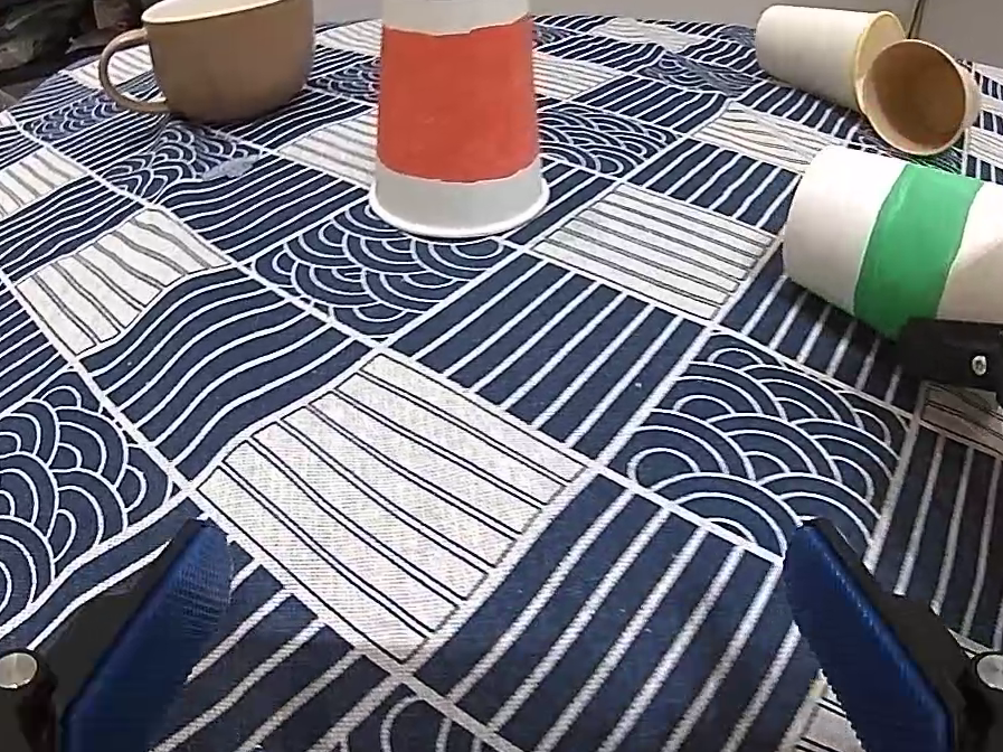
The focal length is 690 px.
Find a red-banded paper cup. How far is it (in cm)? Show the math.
Location: (459, 120)
Edges: (377, 104), (536, 104)
Span in the image = 536 − 377 = 159 px
Real span ≈ 5.9 cm
Depth = focal length × real span / span in the image = 690 × 5.9 / 159 = 25.6 cm
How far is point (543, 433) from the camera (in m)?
0.185
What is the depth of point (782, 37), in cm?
40.9
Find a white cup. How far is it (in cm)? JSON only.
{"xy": [825, 47], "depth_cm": 38.1}
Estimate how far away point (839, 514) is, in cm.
16.2
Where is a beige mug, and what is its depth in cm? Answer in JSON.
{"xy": [227, 58], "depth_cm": 31.7}
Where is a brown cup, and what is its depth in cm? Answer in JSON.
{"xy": [920, 97], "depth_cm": 35.8}
